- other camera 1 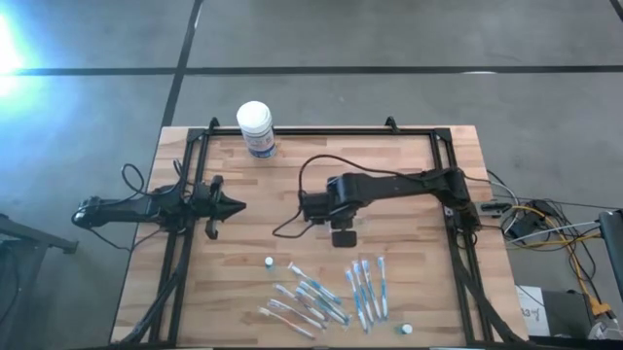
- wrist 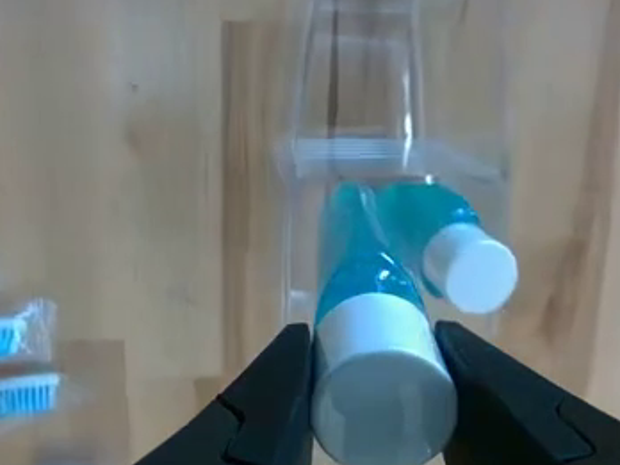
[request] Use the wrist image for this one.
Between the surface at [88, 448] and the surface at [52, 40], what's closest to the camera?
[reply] Going with the surface at [52, 40].
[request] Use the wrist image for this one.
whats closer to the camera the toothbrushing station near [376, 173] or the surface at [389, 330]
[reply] The surface at [389, 330], I think.
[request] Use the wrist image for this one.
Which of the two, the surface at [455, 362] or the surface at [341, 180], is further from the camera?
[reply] The surface at [341, 180] is more distant.
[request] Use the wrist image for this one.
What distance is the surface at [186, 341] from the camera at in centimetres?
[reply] That's 24.8 cm.
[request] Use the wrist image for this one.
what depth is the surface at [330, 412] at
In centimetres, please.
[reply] Roughly 8.2 cm from the viewpoint.
